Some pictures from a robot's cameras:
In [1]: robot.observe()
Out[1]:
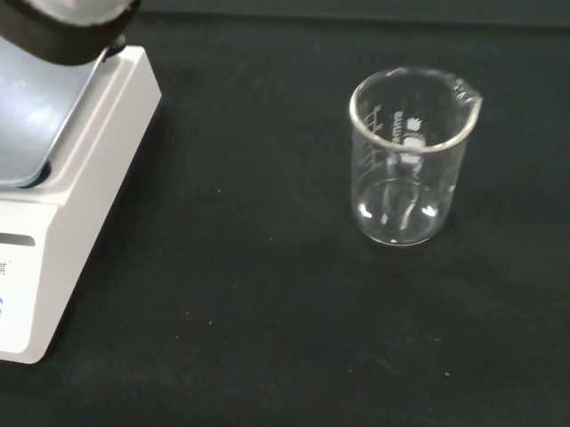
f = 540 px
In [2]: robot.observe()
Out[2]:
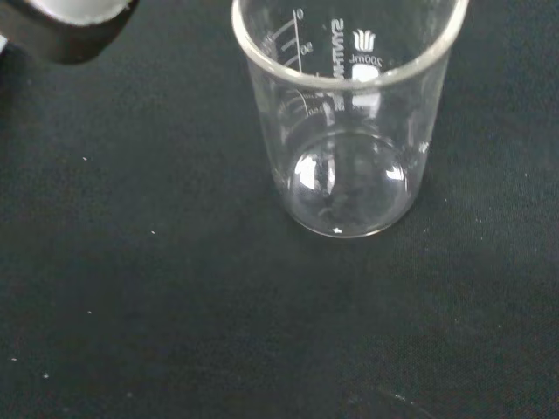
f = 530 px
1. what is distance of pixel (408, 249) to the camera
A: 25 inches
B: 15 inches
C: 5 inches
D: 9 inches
D
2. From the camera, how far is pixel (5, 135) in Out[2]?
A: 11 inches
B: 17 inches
A
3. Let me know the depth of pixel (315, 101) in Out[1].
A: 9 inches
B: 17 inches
B
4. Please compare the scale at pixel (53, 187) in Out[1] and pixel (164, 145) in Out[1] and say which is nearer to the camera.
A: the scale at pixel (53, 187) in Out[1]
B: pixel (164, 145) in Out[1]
A
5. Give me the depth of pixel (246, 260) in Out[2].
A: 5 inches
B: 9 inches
B
